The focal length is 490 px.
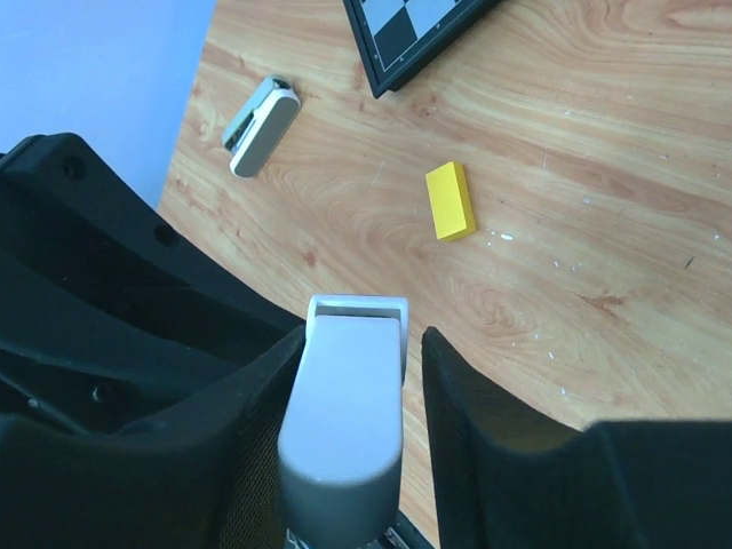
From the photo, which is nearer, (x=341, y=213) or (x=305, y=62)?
(x=341, y=213)

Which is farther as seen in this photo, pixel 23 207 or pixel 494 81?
pixel 494 81

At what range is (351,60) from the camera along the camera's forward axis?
1.427 feet

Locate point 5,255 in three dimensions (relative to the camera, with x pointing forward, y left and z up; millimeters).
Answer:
(129, 92, 5)

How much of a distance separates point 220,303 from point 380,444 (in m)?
0.096

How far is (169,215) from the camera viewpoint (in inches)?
26.51

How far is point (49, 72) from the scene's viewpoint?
2.000ft

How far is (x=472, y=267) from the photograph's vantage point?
0.332 meters

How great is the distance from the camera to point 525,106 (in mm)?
313

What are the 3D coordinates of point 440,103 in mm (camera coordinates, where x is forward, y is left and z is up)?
(362, -56, 127)

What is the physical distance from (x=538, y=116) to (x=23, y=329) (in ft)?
0.945

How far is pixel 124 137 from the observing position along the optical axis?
692 mm

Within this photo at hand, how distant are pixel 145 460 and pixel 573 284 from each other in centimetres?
27.5

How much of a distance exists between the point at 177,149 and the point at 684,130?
601mm

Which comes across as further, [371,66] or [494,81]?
[371,66]

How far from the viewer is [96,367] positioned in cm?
13.6

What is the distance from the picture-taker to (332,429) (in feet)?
0.285
